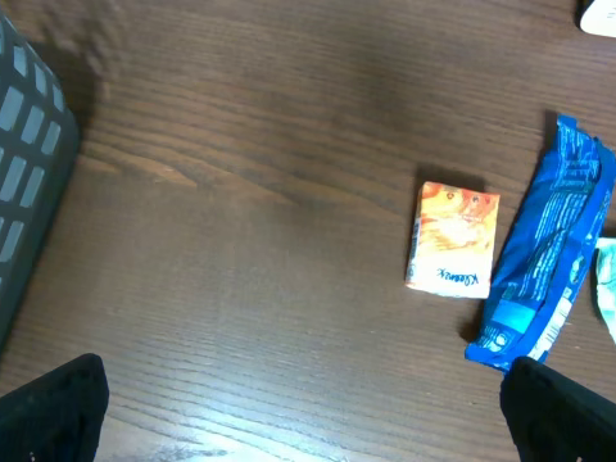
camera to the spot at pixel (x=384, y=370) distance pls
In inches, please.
12.0

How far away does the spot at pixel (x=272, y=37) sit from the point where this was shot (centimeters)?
34.3

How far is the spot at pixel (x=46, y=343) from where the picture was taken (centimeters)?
30.5

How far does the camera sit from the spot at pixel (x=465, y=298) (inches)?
12.3

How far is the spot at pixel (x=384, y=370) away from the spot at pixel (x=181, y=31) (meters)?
0.314

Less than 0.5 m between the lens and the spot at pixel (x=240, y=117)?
Yep.

